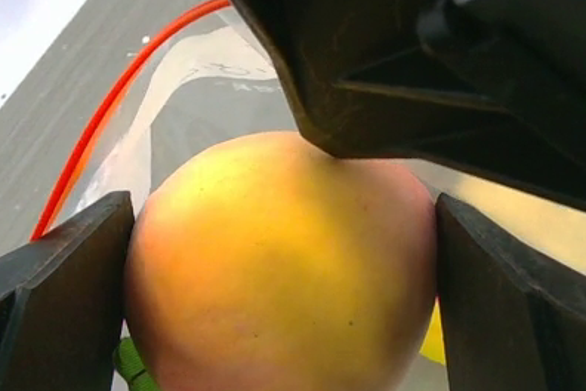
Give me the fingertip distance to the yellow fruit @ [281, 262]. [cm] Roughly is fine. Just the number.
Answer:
4
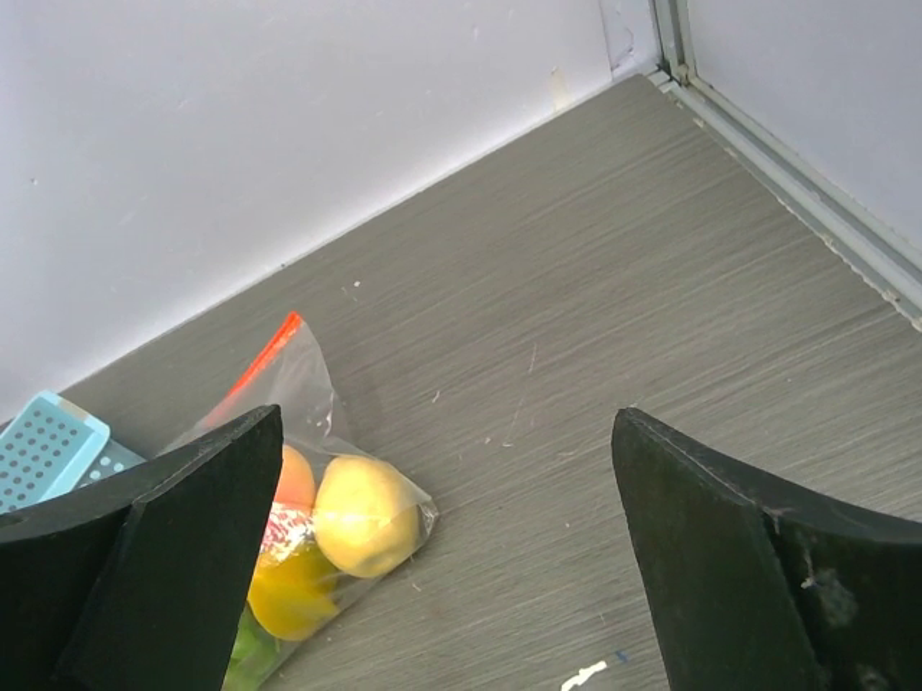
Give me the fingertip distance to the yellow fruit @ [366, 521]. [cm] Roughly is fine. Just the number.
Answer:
25
